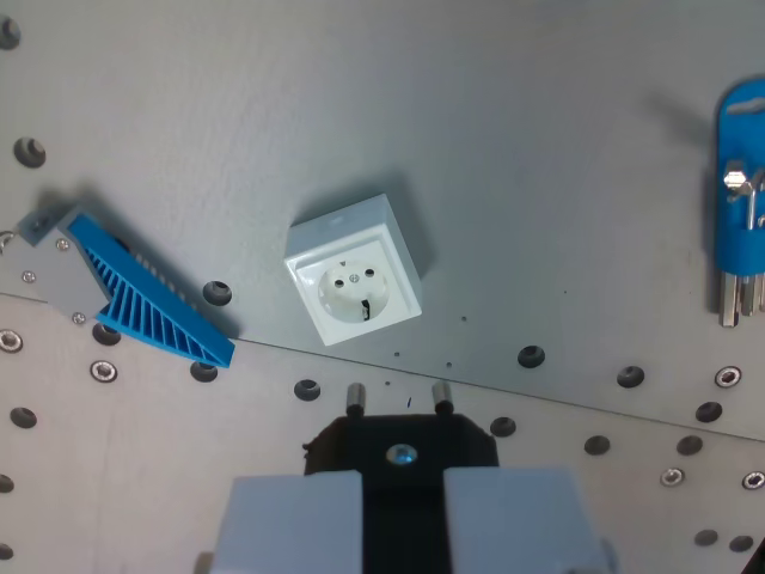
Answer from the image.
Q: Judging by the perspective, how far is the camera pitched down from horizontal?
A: 63 degrees
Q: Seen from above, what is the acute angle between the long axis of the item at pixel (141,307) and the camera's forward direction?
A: 44 degrees
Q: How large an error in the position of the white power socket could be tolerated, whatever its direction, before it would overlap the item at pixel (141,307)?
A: 6.7 cm
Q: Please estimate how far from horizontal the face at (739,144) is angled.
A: 33 degrees
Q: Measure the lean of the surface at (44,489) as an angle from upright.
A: 90 degrees
